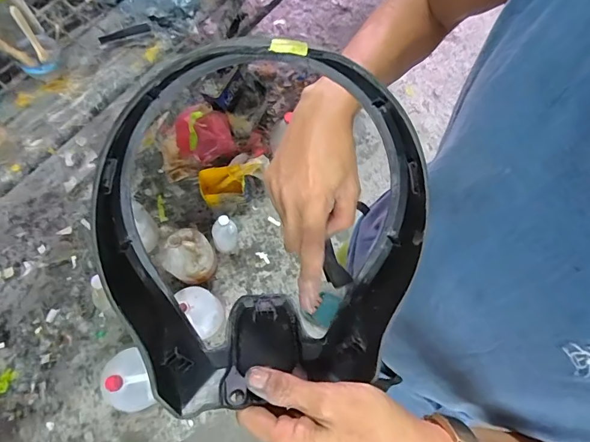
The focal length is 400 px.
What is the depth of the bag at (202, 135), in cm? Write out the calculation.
Opposite edges: (176, 145), (238, 145)
Physical size ≈ 23.4 cm
Apparent size = 238 − 176 = 62 px
Depth = focal length × physical size ÷ apparent size = 400 × 23.4 ÷ 62 = 151.0 cm
